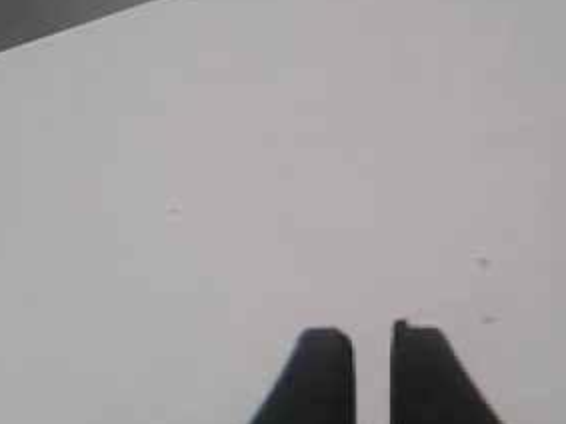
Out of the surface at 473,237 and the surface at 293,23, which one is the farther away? surface at 293,23
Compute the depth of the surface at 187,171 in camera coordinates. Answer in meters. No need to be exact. 0.53
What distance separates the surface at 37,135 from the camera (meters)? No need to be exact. 0.61
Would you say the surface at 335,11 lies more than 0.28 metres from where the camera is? Yes
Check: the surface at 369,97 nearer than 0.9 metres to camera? Yes
